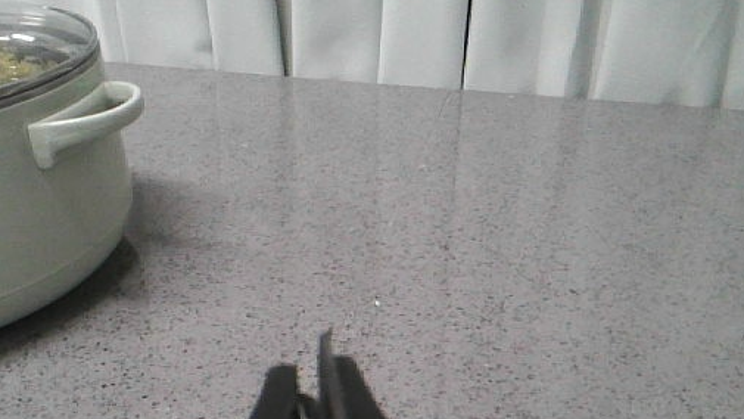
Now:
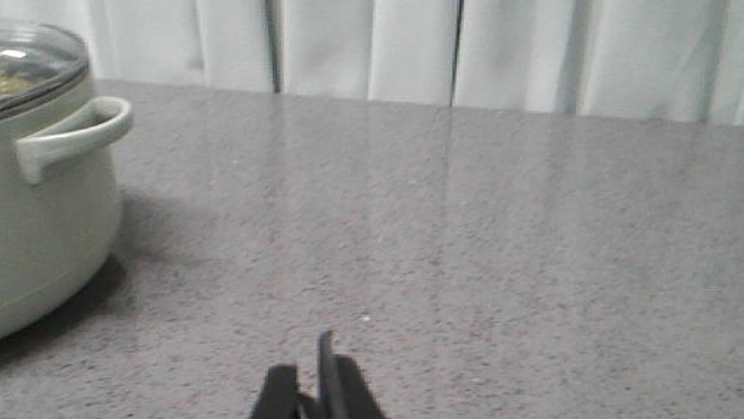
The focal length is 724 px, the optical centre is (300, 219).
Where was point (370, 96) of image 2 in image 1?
[380, 80]
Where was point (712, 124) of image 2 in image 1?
[725, 109]
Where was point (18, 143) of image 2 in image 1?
[30, 128]
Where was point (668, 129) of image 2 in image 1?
[679, 113]
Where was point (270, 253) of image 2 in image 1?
[281, 237]
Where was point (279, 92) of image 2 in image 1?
[288, 75]
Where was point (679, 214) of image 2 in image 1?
[691, 200]
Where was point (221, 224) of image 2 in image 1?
[232, 209]
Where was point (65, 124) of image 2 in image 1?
[76, 109]
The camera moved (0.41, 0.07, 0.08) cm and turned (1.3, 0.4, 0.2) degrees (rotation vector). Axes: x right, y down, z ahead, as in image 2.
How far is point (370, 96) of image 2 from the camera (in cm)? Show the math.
Same point in image 1: (380, 80)
Lens distortion: small
Without the rotation = (380, 80) rotated by (-1.3, -0.4, -0.2) degrees = (374, 97)
Parallax in x = 374 − 370 = 4 px, too small to triangulate
Depth by eye ≈ 79.2 cm
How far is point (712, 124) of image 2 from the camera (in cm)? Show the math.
Same point in image 1: (725, 109)
Lens distortion: small
Without the rotation = (725, 109) rotated by (-1.3, -0.4, -0.2) degrees = (717, 125)
Parallax in x = 717 − 712 = 5 px, too small to triangulate
Depth by eye ≈ 70.0 cm
